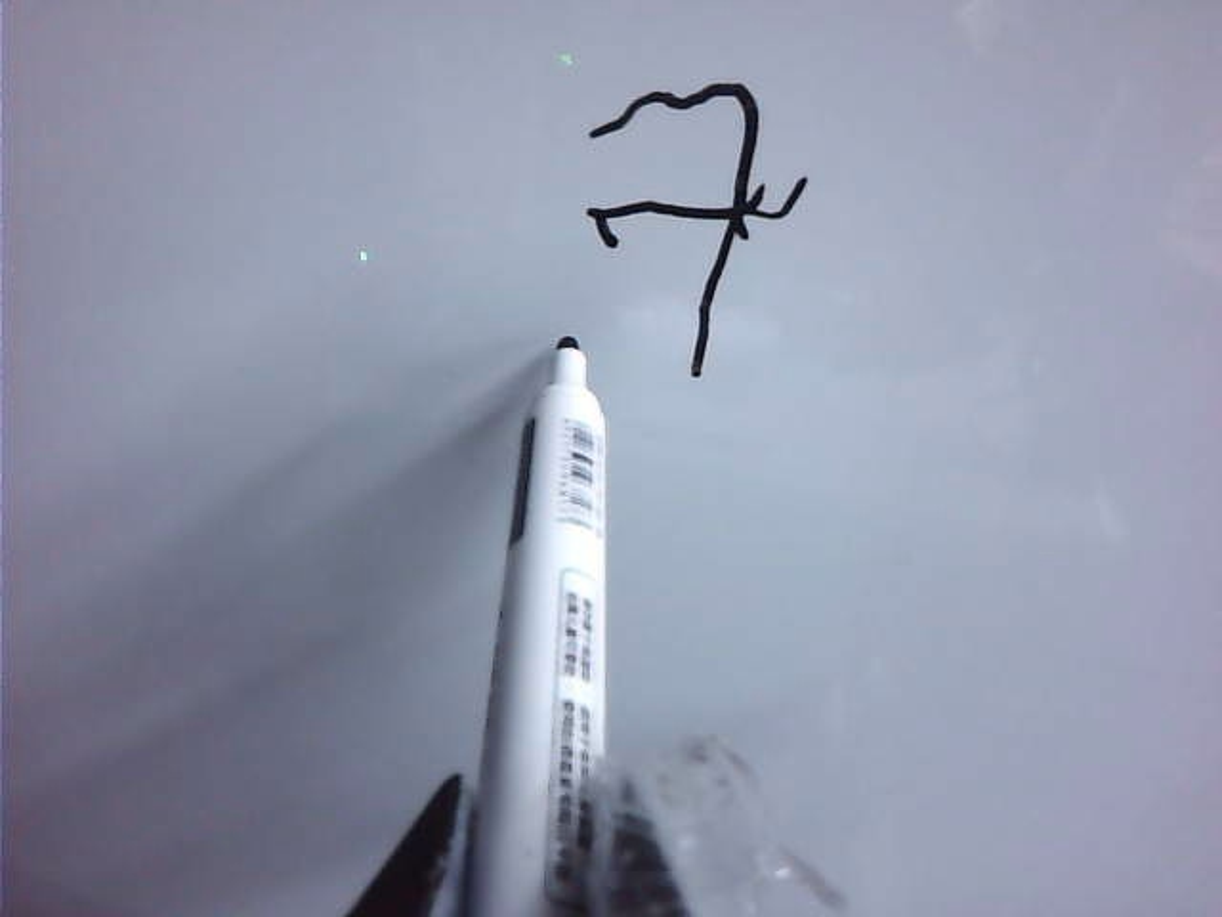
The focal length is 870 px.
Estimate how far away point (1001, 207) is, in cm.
15.0
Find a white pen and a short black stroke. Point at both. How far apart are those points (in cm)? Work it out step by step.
White pen: pixel (545, 726), depth ≈ 10.1 cm
Short black stroke: pixel (745, 205), depth ≈ 16.0 cm
Difference in the image plane ≈ 8.4 cm
Depth difference = 16.0 - 10.1 = 5.9 cm
Total distance = √(difference in the image plane² + depth difference²) = √(8.4² + 5.9²) = 10.3 cm
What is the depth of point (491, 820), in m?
0.093
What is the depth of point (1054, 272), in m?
0.152
